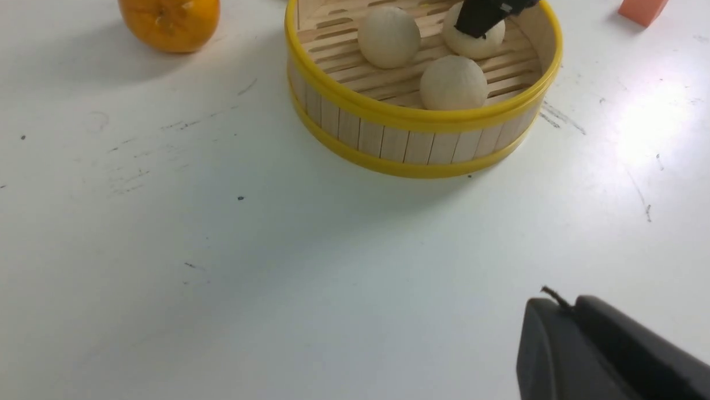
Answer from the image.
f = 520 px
**Less than 30 cm from the camera: is that where the surface at (51,68) is?
a) Yes
b) No**
b) No

**20 cm — is the surface at (496,265) closer than that to the camera?
a) No
b) Yes**
a) No

**What depth would a depth sensor at the camera report for the surface at (21,106)?
a) 88.7 cm
b) 43.0 cm**
b) 43.0 cm

**Estimate the distance between the camera and the surface at (660,379).
a) 32.0 cm
b) 16.6 cm
c) 61.7 cm
d) 8.6 cm**
d) 8.6 cm

**What is the depth value of the surface at (173,304)?
a) 137.0 cm
b) 68.0 cm
c) 33.8 cm
d) 276.0 cm**
c) 33.8 cm

**Find the depth of the surface at (281,259).
a) 7.7 cm
b) 16.7 cm
c) 78.6 cm
d) 36.2 cm**
d) 36.2 cm

**distance camera the surface at (44,215)
a) 61.8 cm
b) 37.1 cm**
b) 37.1 cm

**How far is the surface at (173,304) away from the surface at (660,379)?
a) 30.5 cm
b) 59.4 cm
c) 8.0 cm
d) 15.7 cm**
a) 30.5 cm

